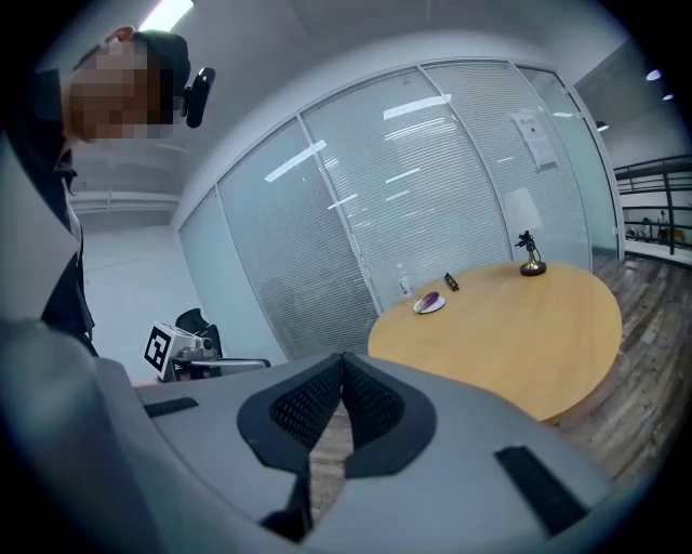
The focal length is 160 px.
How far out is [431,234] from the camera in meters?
1.025

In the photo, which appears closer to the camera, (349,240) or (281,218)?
(349,240)

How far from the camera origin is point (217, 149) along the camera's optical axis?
51.17 inches

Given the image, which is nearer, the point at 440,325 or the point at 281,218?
the point at 440,325

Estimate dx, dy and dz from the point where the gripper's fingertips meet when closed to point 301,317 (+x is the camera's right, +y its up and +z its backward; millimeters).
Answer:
(-386, -333, -1314)

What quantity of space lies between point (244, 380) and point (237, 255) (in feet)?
5.816

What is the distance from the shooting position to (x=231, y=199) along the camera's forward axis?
1.374 m

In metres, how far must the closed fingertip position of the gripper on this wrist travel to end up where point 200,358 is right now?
0.214

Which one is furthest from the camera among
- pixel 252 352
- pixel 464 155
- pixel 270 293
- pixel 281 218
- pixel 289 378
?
pixel 252 352

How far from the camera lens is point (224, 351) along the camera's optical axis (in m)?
1.895

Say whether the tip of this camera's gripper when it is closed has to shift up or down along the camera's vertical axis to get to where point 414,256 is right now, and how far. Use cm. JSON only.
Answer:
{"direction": "up", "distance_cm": 17.6}

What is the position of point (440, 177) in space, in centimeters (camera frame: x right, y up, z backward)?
(65.4, 66.1, -93.1)

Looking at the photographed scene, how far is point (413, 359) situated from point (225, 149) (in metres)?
2.363

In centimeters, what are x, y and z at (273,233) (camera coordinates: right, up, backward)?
(-61.9, 35.8, -132.4)

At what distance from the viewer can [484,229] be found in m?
0.919

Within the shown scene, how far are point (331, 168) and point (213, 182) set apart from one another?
4.614 feet

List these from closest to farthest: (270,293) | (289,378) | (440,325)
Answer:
(289,378) → (440,325) → (270,293)

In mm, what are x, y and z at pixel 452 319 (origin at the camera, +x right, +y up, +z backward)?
(416, -174, -556)

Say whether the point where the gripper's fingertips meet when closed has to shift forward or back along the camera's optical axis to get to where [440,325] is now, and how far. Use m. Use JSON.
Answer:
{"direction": "forward", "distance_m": 0.456}

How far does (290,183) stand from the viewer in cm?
120.2

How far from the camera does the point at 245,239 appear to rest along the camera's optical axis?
1.413 meters

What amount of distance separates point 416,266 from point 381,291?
31.3 cm

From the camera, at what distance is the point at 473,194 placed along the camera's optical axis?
0.894 metres

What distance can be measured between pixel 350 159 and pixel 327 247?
0.680m

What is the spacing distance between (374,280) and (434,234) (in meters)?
0.532

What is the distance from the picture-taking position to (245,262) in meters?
1.462

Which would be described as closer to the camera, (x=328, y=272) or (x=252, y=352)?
(x=328, y=272)
